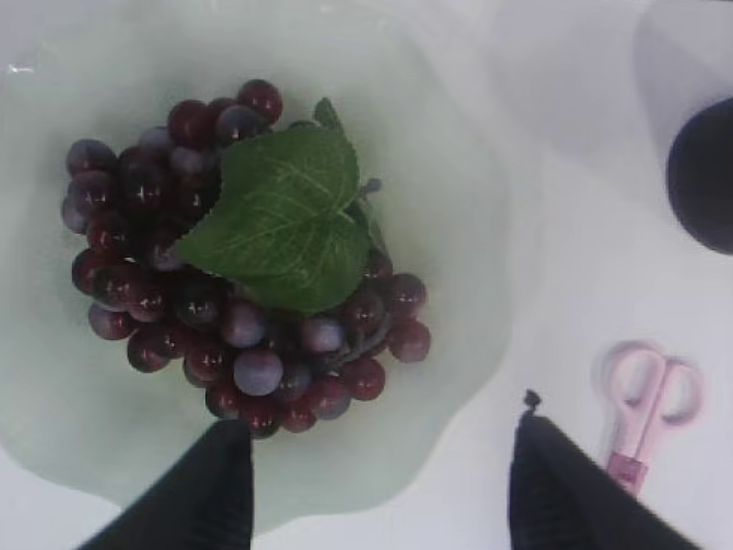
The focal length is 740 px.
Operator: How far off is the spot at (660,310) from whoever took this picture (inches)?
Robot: approx. 14.8 inches
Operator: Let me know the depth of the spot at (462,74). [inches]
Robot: approx. 14.2 inches
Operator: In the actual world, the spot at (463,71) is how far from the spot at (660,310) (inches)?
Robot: approx. 6.1 inches
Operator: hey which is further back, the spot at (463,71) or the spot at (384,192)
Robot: the spot at (463,71)
